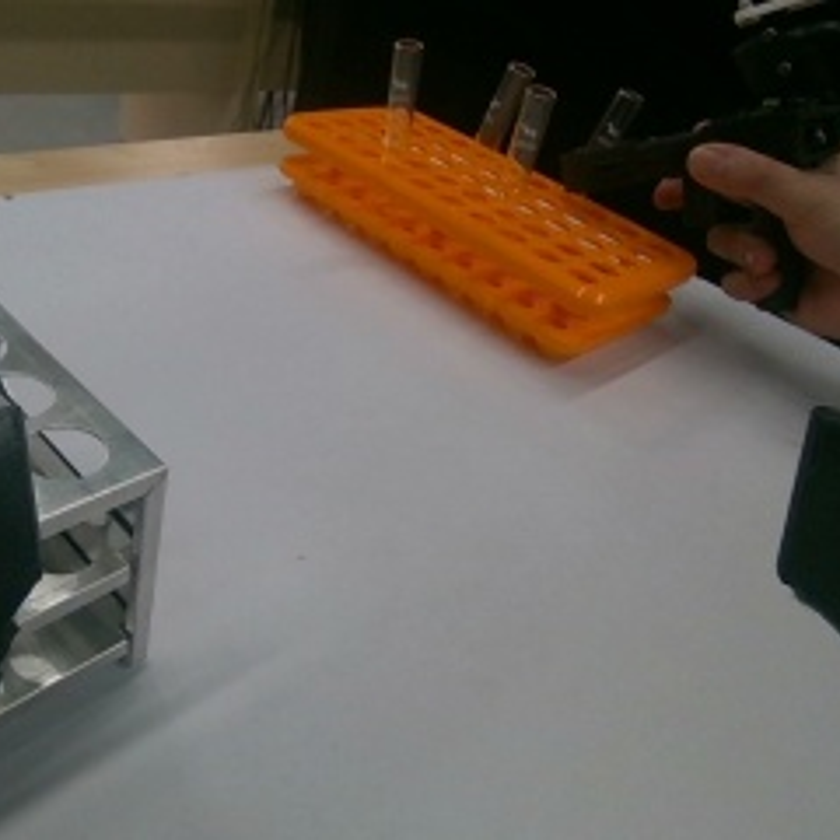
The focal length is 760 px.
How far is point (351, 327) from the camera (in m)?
0.39
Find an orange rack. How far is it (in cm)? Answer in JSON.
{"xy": [526, 253], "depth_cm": 38.9}
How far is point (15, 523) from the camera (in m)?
0.08
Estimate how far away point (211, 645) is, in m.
0.22
